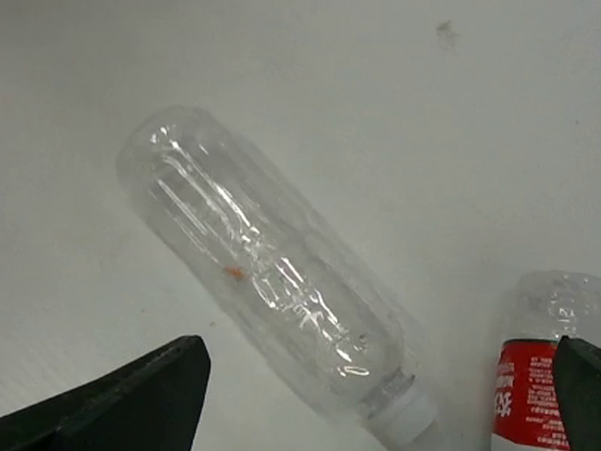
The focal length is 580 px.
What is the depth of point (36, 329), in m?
0.317
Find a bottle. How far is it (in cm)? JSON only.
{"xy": [265, 254], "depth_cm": 34.2}
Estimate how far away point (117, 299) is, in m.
0.326
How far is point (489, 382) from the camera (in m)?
0.338
